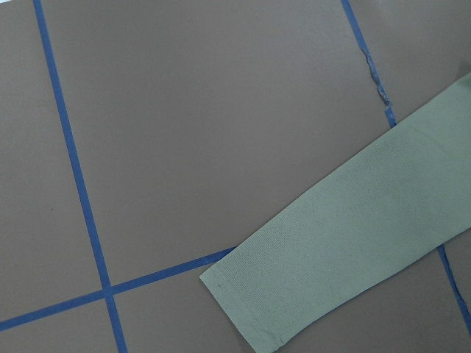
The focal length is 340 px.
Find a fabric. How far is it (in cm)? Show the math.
Position in the image: (396, 201)
Edges: (332, 172), (403, 269)
Size in pixels = √((403 - 332)² + (269 - 172)²) = 120 px
Real size ≈ 14.5 cm
Depth = focal length · real size / size in pixels = 340 · 14.5 / 120 = 41.1 cm
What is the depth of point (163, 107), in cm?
43.8
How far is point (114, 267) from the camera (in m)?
0.41
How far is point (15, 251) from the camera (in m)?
0.40
